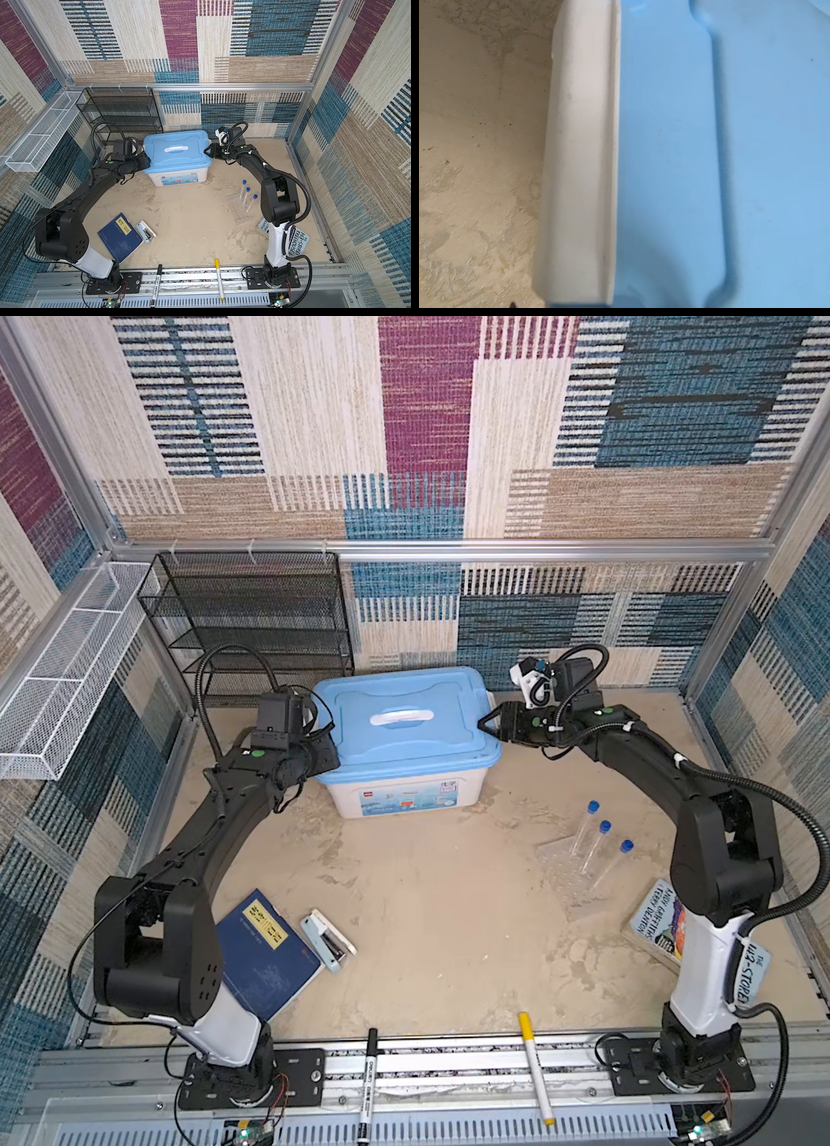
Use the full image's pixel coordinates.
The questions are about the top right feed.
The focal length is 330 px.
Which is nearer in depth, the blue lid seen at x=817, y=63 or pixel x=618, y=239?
Pixel x=618, y=239.
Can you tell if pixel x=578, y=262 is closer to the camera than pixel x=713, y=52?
Yes.
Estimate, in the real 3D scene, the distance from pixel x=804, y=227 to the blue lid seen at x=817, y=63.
2.6 inches.
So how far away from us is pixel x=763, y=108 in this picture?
4.9 inches.
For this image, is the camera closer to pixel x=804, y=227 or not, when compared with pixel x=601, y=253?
No.
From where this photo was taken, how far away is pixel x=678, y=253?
3.9 inches.
